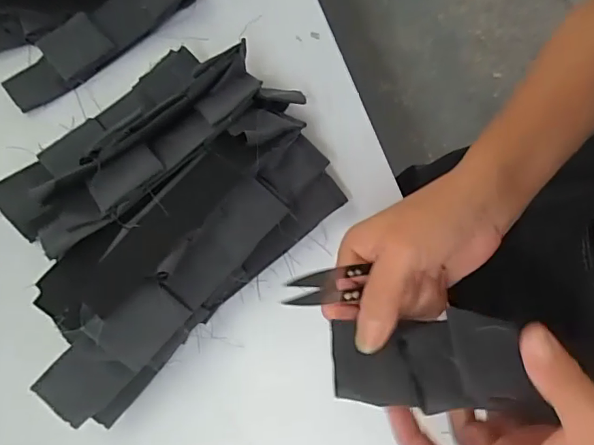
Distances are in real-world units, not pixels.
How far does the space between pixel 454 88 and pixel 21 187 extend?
1.228m

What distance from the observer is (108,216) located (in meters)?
0.377

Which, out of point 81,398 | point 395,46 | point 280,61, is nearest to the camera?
point 81,398

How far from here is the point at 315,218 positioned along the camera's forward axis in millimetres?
386

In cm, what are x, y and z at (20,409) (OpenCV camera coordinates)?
(-20.3, 13.9, 40.0)

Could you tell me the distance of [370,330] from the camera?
242mm

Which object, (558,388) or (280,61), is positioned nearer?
(558,388)

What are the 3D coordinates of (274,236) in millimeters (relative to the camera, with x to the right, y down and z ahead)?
(-16, 10, 376)

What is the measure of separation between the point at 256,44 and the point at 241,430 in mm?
333

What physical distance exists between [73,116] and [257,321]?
0.266m

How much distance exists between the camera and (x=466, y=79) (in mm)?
1379

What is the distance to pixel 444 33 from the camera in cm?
136.0

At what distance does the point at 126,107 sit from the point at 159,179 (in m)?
0.109

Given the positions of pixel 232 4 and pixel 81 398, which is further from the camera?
pixel 232 4

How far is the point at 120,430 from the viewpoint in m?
0.383

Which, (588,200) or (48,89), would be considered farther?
(48,89)

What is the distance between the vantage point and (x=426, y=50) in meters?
1.370

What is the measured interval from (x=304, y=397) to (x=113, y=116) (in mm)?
285

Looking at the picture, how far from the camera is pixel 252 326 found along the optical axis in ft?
1.270

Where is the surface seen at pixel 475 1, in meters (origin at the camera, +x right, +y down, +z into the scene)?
(0.506, -0.629, 1.333)

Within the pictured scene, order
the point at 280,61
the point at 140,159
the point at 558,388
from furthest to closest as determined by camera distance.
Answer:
the point at 280,61 > the point at 140,159 > the point at 558,388

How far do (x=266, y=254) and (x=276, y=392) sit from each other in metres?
0.102

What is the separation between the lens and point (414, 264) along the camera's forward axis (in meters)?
0.240
